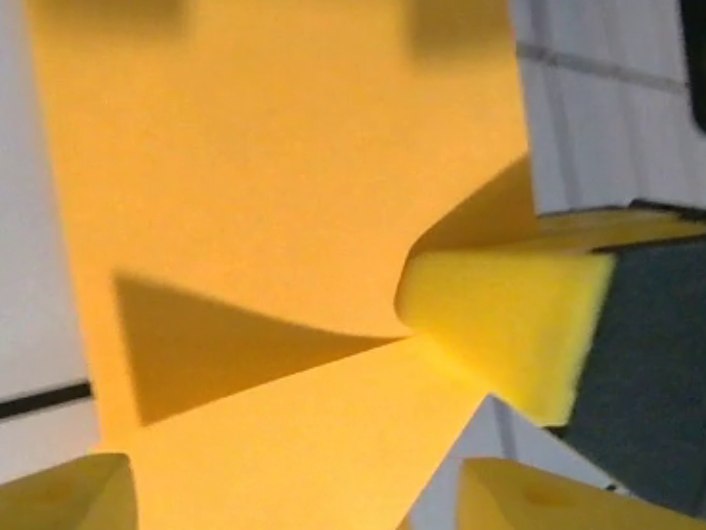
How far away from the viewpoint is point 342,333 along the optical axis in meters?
0.153

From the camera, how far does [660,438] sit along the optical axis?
149 millimetres

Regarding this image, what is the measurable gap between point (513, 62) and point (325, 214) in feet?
0.159

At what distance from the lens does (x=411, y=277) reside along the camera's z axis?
15.6 cm

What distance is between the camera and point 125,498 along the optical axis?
9.0 centimetres

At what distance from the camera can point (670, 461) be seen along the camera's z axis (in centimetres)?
15.0

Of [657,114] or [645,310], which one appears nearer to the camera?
[645,310]

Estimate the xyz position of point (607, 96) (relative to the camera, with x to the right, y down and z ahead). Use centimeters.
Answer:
(13.9, -9.3, 42.4)

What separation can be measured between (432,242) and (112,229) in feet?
0.211

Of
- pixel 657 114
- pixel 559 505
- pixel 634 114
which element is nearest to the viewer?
pixel 559 505

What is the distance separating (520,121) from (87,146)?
0.088 meters

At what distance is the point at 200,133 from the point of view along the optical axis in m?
0.146

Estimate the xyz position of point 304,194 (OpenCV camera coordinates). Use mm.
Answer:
(-10, -14, 149)

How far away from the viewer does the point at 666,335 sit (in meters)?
0.145

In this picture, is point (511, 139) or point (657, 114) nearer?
point (511, 139)

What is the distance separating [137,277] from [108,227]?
0.038 ft

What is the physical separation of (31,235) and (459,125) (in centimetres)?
9.0

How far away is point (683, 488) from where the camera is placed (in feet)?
0.498

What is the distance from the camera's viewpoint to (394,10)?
14.7 cm

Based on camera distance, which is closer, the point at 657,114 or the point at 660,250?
the point at 660,250

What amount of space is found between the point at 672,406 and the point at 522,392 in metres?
0.029

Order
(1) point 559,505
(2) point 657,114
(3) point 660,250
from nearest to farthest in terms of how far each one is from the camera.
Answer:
(1) point 559,505, (3) point 660,250, (2) point 657,114

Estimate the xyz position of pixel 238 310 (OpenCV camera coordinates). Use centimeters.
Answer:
(-2.3, 0.9, 15.0)
